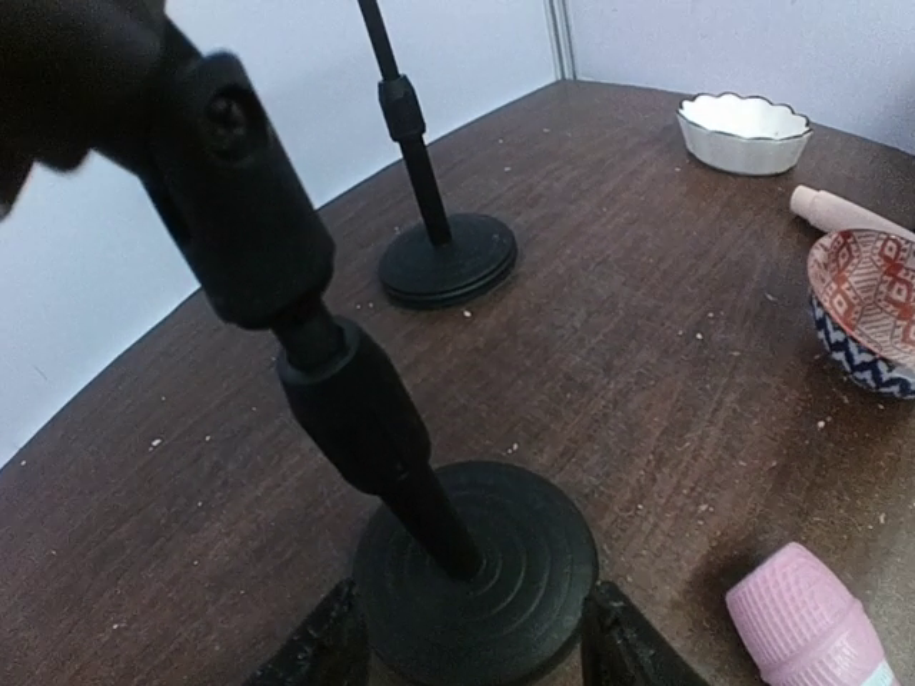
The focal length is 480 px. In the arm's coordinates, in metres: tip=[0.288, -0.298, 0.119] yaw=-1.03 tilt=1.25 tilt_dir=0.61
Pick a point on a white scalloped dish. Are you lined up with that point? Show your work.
White scalloped dish: at (732, 142)
Going straight down, the gripper lands at: (525, 671)
Gap right in the image ≈ 0.224 m
Gap up in the image ≈ 0.363 m
Image right, in the arm's axes = (cos(yaw), sin(yaw)) = (cos(-1.03), sin(-1.03)) = (0.515, -0.857)
Image up, in the arm's axes = (-sin(yaw), cos(yaw)) = (0.857, 0.515)
Move = gap right × image right + gap up × image up = 0.224 × (0.515, -0.857) + 0.363 × (0.857, 0.515) = (0.426, -0.005) m
Goal = tip + move = (0.288, -0.298) + (0.426, -0.005) = (0.714, -0.303) m
Length of the move = √(0.426² + (-0.005)²) = 0.426 m
Lined up (within 0.02 m)? 0.426 ≥ 0.02, so no
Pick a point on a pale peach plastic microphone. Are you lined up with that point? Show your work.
Pale peach plastic microphone: at (808, 635)
Going straight down, the gripper lands at: (525, 671)
Gap right in the image ≈ 0.099 m
Gap up in the image ≈ -0.010 m (measured in the arm's xy plane; from this camera angle, the point appears above the landing spot)
Image right, in the arm's axes = (cos(yaw), sin(yaw)) = (cos(-1.03), sin(-1.03)) = (0.515, -0.857)
Image up, in the arm's axes = (-sin(yaw), cos(yaw)) = (0.857, 0.515)
Move = gap right × image right + gap up × image up = 0.099 × (0.515, -0.857) + (-0.010) × (0.857, 0.515) = (0.042, -0.090) m
Goal = tip + move = (0.288, -0.298) + (0.042, -0.090) = (0.330, -0.388) m
Length of the move = √(0.042² + (-0.090)²) = 0.099 m
Lined up (within 0.02 m)? 0.099 ≥ 0.02, so no
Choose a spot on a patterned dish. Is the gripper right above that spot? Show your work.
Patterned dish: at (859, 267)
Going straight down, the gripper lands at: (525, 671)
Gap right in the image ≈ 0.229 m
Gap up in the image ≈ 0.173 m
Image right, in the arm's axes = (cos(yaw), sin(yaw)) = (cos(-1.03), sin(-1.03)) = (0.515, -0.857)
Image up, in the arm's axes = (-sin(yaw), cos(yaw)) = (0.857, 0.515)
Move = gap right × image right + gap up × image up = 0.229 × (0.515, -0.857) + 0.173 × (0.857, 0.515) = (0.266, -0.107) m
Goal = tip + move = (0.288, -0.298) + (0.266, -0.107) = (0.554, -0.405) m
Length of the move = √(0.266² + (-0.107)²) = 0.287 m
Lined up (within 0.02 m)? 0.287 ≥ 0.02, so no
